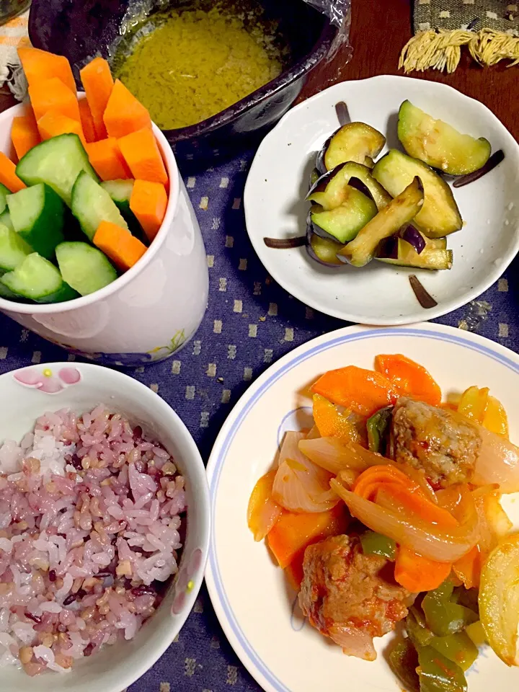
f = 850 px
Give the depth of the spot at 432,14 relative to the camera. Answer in a sentence.
Answer:
That's 16.5 in.
Give the depth of the pickled eggplant slice located at 440,143 relative to the camera. Answer in a sentence.
Answer:
That's 15.1 in.
Give the depth of the spot at 219,378 relative to the camera. Answer in a sentence.
Answer:
That's 14.9 in.
Give the depth of the spot at 42,245 relative to the camera. Answer in a sentence.
Answer:
That's 11.4 in.
